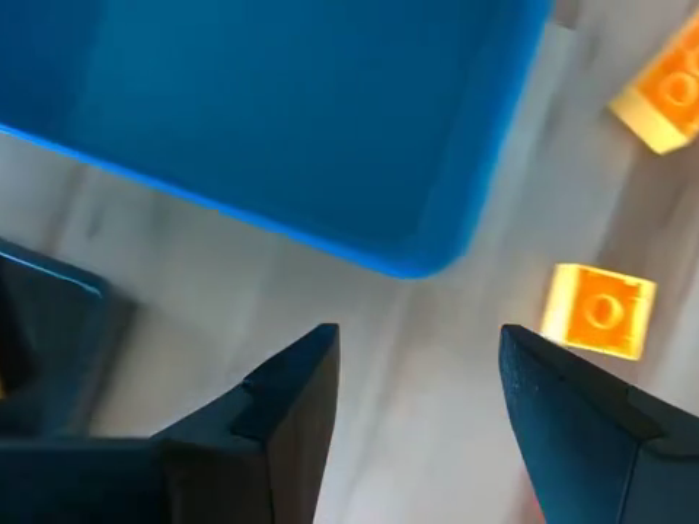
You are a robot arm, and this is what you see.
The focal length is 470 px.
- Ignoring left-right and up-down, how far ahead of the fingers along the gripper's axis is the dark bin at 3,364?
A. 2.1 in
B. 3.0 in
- B
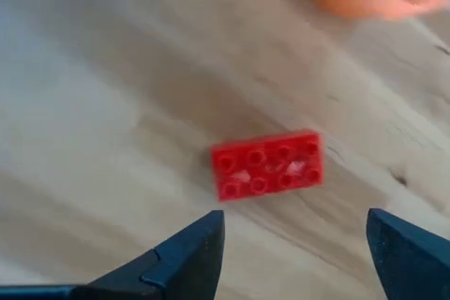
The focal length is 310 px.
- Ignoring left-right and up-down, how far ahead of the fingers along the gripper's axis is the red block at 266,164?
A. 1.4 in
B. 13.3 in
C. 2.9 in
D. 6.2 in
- C
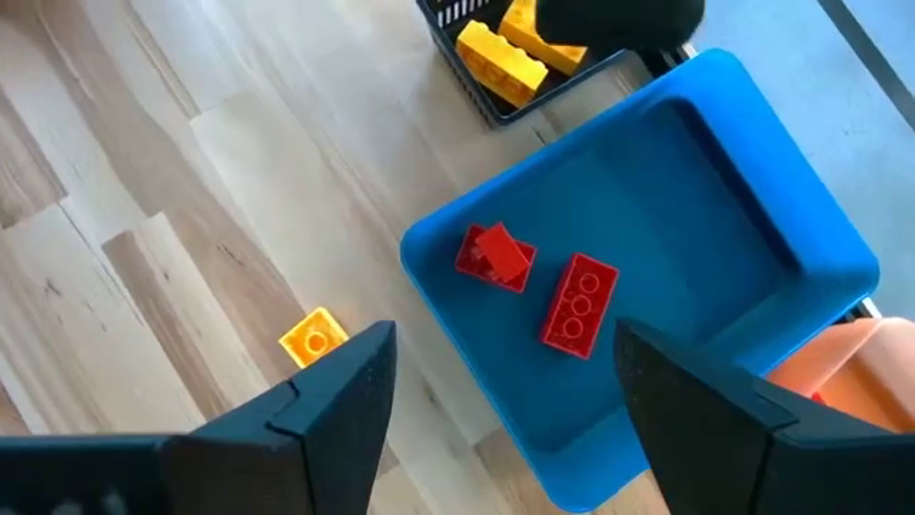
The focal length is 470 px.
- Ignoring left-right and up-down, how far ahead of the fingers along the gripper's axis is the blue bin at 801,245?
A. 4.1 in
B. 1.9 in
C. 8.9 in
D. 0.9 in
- C
